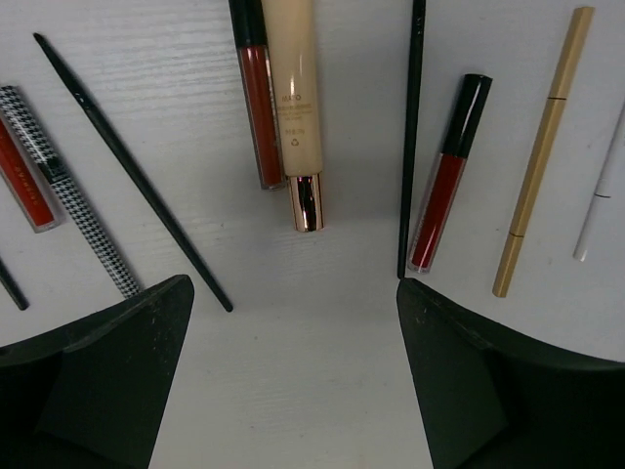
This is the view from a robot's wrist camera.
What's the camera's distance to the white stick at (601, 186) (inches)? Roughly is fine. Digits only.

8

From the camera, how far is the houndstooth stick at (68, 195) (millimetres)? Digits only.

187

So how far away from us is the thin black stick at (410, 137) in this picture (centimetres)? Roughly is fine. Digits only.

19

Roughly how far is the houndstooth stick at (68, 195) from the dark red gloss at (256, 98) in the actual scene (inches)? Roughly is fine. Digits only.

4

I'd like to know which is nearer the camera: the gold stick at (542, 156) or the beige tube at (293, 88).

beige tube

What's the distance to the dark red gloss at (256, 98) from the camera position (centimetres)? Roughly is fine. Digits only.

17

